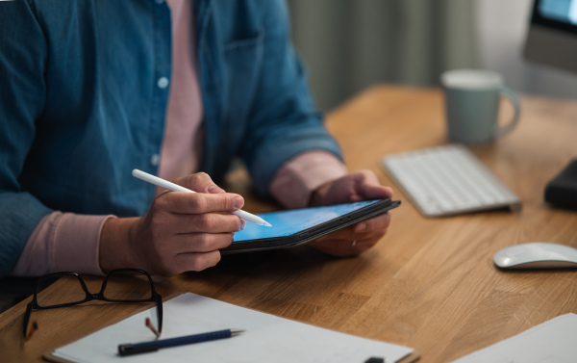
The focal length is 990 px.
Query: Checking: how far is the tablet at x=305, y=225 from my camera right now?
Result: 1.13 meters
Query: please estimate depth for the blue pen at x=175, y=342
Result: 1.00 meters
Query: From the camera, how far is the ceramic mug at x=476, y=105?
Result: 1.65 meters
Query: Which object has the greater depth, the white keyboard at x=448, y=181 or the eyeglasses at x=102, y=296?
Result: The white keyboard
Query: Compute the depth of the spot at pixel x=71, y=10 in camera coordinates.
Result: 1.21 meters
